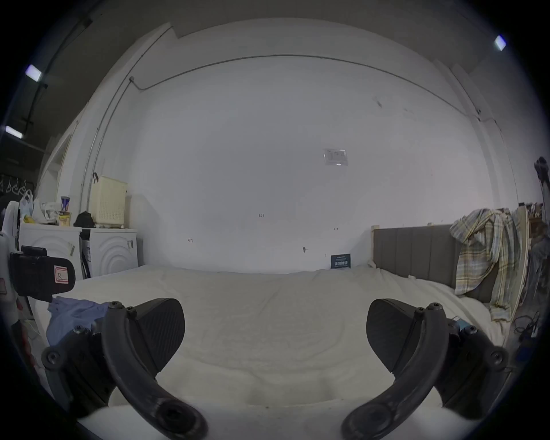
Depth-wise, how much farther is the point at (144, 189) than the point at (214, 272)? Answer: 0.22 m
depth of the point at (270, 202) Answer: 1.31 m
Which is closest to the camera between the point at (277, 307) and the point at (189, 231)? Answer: the point at (277, 307)
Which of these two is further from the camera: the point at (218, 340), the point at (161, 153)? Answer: the point at (161, 153)
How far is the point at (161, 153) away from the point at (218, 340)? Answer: 1.83 m
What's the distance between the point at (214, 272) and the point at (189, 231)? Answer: 0.45 m
